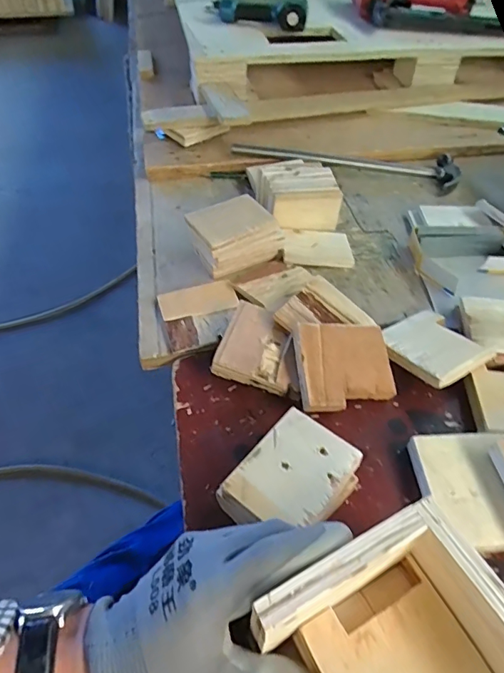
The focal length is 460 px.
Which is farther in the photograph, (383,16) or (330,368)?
(383,16)

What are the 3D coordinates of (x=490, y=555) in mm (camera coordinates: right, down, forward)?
(182, 167, 349)

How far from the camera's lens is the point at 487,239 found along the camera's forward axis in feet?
1.894

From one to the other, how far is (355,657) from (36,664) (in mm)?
178

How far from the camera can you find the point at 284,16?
0.843 metres

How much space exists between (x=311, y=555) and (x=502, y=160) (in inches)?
29.77

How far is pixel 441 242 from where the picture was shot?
0.577 m

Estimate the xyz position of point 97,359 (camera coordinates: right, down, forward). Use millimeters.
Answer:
(-412, 61, 1231)

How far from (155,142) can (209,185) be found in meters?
0.145

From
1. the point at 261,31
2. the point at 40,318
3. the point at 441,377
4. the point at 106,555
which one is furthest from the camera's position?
the point at 40,318

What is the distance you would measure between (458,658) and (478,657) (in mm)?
12

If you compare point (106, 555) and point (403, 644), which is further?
point (106, 555)

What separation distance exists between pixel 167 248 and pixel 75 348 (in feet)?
2.549

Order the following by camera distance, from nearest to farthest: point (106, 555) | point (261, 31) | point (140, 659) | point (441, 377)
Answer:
point (140, 659)
point (441, 377)
point (106, 555)
point (261, 31)

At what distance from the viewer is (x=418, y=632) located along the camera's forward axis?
10.76 inches

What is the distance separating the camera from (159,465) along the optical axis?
1065 millimetres

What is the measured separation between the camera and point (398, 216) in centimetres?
65.1

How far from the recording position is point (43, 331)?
1283 mm

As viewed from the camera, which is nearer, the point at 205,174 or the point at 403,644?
the point at 403,644

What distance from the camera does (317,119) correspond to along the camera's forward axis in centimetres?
78.0

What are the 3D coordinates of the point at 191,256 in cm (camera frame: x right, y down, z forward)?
(-7.8, -10.3, 58.5)

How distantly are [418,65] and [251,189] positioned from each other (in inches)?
17.12

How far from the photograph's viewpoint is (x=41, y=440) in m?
1.105
